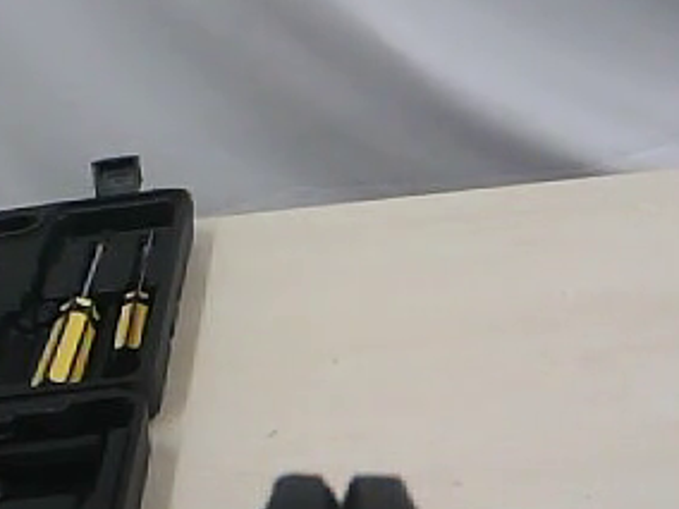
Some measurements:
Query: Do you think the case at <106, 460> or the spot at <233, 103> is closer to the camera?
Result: case at <106, 460>
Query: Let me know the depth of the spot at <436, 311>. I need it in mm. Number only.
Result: 576
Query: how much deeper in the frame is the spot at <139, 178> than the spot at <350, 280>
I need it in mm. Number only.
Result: 106
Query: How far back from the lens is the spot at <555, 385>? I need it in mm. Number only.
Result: 504
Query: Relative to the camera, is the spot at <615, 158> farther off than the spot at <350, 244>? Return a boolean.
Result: True
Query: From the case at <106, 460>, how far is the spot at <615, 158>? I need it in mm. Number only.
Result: 454
